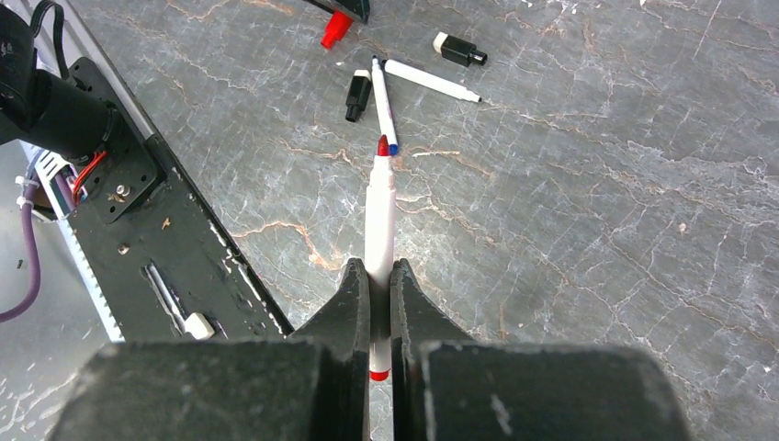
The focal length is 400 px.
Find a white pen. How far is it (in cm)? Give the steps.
Location: (396, 68)
Endpoints: (384, 64), (481, 100)
Size in the image = sqrt((481 - 384)^2 + (100 - 64)^2) = 103 px
Actual size ≈ 8.0 cm
Distance from the camera = focal length * actual size / size in the image = 400 * 8.0 / 103 = 31.1 cm
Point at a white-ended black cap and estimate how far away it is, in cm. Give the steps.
Location: (458, 50)
Endpoints: (434, 42), (485, 60)
Size in the image = sqrt((485 - 434)^2 + (60 - 42)^2) = 54 px
Actual size ≈ 4.0 cm
Distance from the camera = focal length * actual size / size in the image = 400 * 4.0 / 54 = 29.6 cm
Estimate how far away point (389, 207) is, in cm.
12.1
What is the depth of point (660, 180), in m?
0.235
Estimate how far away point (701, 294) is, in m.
0.216
